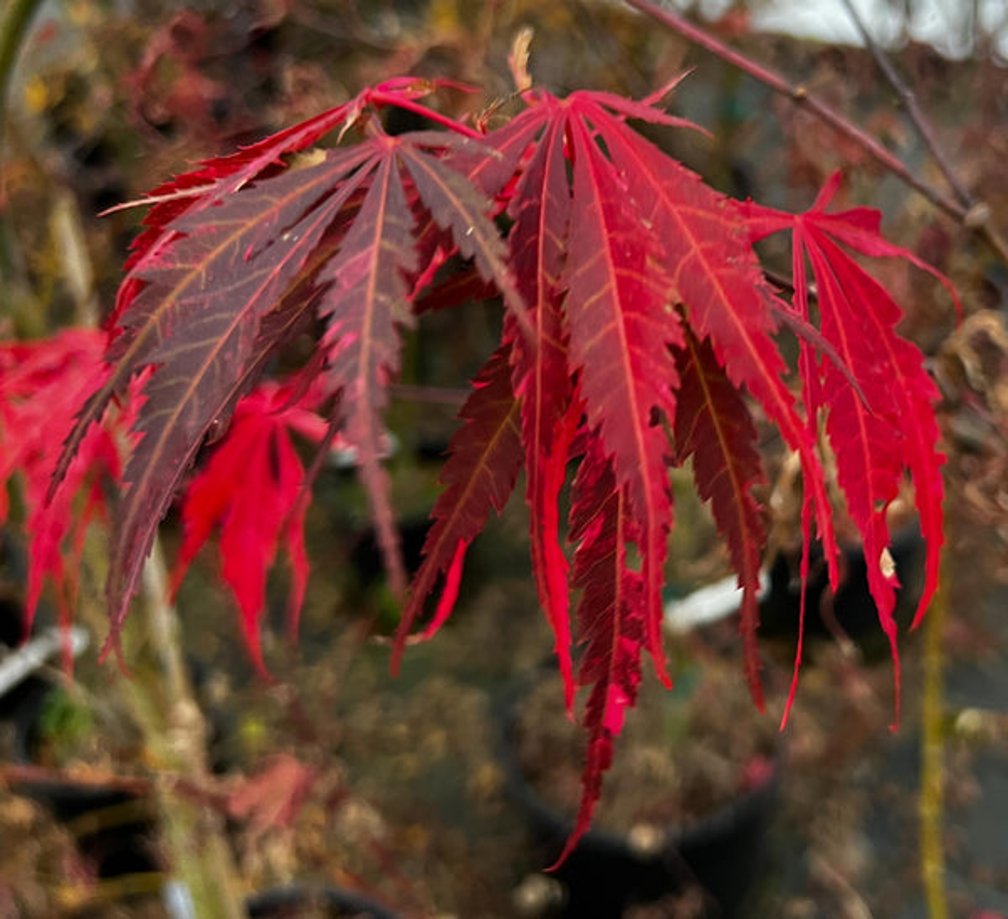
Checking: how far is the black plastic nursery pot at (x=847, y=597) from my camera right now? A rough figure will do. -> About 118 centimeters
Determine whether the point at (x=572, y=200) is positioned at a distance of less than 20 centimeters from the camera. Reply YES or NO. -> NO
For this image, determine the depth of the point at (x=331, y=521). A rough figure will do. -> About 160 centimeters
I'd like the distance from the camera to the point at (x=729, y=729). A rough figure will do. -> About 116 centimeters
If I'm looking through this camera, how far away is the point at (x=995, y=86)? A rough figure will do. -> About 99 centimeters
